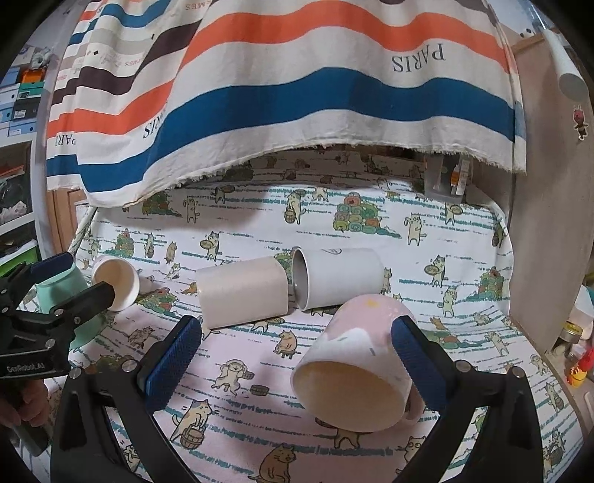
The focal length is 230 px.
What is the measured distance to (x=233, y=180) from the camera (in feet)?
1.431

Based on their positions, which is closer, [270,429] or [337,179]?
[270,429]

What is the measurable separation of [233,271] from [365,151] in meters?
0.387

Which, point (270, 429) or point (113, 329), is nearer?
point (270, 429)

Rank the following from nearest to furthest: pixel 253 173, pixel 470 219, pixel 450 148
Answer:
pixel 450 148 → pixel 470 219 → pixel 253 173

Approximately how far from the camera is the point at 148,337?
21.6 cm

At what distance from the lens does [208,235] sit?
15.44 inches

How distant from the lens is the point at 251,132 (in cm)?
28.0

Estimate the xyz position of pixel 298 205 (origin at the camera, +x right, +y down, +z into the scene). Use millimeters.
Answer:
(2, -72, 355)

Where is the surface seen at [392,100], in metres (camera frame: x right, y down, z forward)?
(0.157, -0.248, 0.292)

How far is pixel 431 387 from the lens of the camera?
63mm

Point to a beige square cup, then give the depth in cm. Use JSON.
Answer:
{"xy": [241, 294], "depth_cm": 24.1}

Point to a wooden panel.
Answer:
(546, 223)

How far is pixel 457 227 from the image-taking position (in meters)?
0.312

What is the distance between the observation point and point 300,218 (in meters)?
0.359

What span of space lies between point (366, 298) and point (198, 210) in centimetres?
33.3

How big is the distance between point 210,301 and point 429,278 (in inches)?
12.77

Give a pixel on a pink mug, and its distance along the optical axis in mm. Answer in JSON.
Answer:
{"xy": [356, 368], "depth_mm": 111}

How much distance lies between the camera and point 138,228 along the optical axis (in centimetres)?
41.0

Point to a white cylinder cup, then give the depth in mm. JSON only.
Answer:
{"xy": [342, 279], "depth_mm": 272}

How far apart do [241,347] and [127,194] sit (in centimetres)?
34.3
